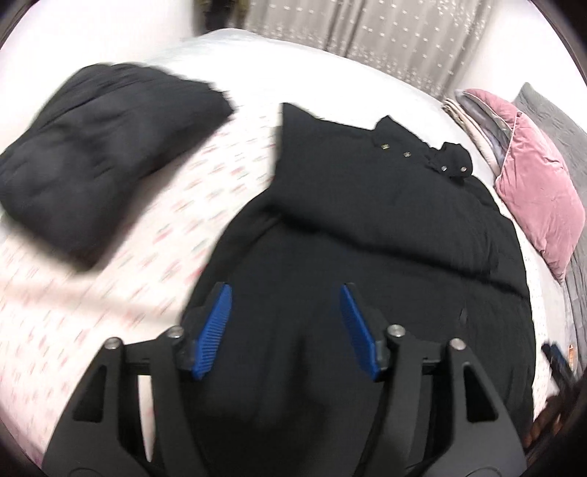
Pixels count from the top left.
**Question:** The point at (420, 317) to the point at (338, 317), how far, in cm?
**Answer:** About 9.9 cm

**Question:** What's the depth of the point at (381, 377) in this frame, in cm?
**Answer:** About 6.2 cm

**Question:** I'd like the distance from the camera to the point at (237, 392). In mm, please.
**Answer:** About 135 mm

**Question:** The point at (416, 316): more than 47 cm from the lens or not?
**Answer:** No

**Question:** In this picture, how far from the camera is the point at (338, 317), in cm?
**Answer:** About 17.8 cm

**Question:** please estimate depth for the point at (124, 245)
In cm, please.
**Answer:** About 19.5 cm

